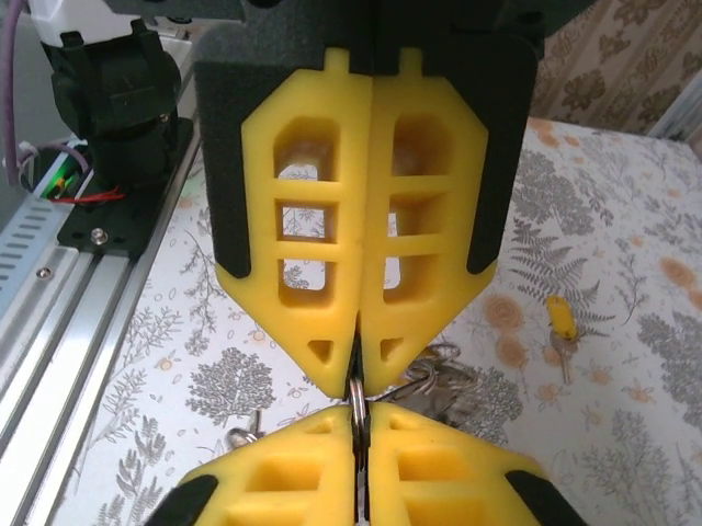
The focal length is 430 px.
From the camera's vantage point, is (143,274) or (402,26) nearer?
(402,26)

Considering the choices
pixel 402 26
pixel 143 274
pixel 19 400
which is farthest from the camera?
pixel 143 274

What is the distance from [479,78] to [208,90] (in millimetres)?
43

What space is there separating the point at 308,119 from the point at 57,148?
48.0 cm

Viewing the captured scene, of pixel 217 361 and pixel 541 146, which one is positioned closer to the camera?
pixel 217 361

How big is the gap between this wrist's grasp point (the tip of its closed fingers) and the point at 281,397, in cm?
24.2

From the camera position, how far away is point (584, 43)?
0.630 m

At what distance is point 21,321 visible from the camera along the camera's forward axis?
32.2 centimetres

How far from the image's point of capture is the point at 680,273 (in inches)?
18.77

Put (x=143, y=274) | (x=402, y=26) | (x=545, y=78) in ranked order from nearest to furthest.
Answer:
(x=402, y=26), (x=143, y=274), (x=545, y=78)

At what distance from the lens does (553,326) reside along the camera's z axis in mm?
400

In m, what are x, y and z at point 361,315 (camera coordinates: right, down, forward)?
(0.001, 0.010, 0.083)

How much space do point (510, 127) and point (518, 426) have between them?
32.0 cm

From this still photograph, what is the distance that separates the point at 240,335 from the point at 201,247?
0.100m

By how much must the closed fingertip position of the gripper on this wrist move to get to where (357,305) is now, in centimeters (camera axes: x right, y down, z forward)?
(-0.1, -2.7, -1.1)

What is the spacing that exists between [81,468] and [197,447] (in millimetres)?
71

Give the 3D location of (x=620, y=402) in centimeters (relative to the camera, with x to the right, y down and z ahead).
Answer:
(22.8, 12.0, 36.3)

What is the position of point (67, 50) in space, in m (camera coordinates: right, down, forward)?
(-0.198, -0.147, 0.293)

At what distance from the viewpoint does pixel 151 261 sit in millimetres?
376

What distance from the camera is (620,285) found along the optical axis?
45.0 cm

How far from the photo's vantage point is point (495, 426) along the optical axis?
33.2cm

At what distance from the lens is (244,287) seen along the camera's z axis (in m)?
0.077

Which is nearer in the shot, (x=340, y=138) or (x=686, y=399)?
(x=340, y=138)

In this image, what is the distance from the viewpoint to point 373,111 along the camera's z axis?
68 millimetres

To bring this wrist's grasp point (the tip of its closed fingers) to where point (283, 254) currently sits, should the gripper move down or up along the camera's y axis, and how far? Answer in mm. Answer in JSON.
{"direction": "up", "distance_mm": 37}

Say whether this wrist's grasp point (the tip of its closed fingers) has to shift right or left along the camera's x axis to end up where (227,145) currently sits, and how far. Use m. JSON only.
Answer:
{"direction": "left", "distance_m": 0.021}

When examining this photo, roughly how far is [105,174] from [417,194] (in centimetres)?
39.8
